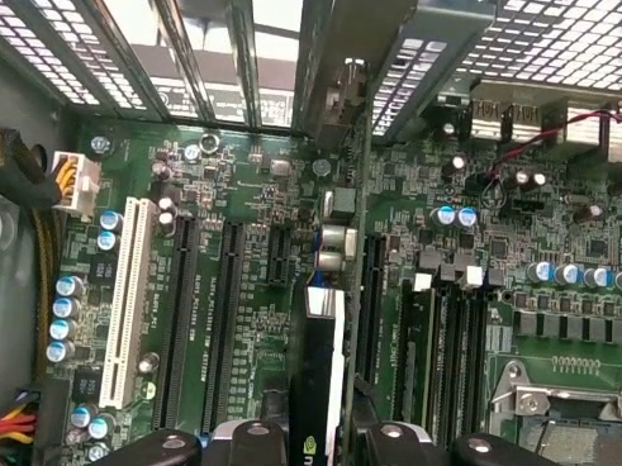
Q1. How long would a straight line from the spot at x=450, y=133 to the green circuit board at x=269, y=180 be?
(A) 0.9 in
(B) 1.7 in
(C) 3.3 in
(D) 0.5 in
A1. (C) 3.3 in

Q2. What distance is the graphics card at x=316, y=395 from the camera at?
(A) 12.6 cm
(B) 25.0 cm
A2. (A) 12.6 cm

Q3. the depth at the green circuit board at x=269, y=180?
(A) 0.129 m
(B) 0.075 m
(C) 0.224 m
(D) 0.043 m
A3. (C) 0.224 m

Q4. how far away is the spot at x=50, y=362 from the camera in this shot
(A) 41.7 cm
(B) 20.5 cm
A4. (B) 20.5 cm

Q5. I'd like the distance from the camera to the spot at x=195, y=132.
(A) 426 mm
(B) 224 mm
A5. (B) 224 mm

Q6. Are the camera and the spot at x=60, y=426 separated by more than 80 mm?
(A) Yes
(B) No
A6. (A) Yes

